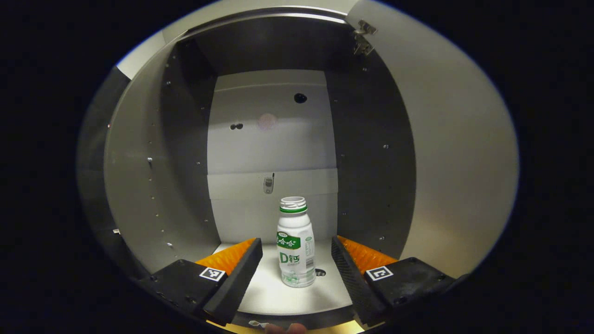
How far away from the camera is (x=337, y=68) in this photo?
307mm

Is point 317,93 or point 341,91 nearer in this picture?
point 341,91

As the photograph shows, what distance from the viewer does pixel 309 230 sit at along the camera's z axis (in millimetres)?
198

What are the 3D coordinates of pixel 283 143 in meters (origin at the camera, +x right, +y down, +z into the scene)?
(-0.033, -0.081, 0.398)

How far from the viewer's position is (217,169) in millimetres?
374

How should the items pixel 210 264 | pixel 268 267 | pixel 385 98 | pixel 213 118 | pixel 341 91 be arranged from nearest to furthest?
pixel 210 264 < pixel 385 98 < pixel 268 267 < pixel 341 91 < pixel 213 118

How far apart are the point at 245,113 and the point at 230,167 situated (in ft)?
0.588

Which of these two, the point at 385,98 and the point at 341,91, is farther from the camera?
the point at 341,91

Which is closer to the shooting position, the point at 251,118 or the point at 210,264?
the point at 210,264

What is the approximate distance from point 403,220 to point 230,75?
61.7 cm

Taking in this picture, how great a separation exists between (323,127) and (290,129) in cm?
9.7

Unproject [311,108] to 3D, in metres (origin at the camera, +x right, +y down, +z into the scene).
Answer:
(0.046, -0.205, 0.410)

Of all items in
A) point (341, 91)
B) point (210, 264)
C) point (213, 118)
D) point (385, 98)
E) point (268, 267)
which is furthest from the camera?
point (213, 118)

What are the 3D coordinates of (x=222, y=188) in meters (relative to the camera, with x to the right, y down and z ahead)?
(-0.200, 0.059, 0.371)

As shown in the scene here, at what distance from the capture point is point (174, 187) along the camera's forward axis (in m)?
0.219

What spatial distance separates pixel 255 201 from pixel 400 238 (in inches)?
13.65

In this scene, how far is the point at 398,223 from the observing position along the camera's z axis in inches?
6.01

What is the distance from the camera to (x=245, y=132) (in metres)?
0.387

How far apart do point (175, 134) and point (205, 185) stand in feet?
0.605

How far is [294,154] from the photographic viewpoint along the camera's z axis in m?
0.401

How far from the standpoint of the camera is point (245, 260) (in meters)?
0.093

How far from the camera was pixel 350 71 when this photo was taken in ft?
0.802

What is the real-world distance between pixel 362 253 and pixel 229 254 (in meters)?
0.111
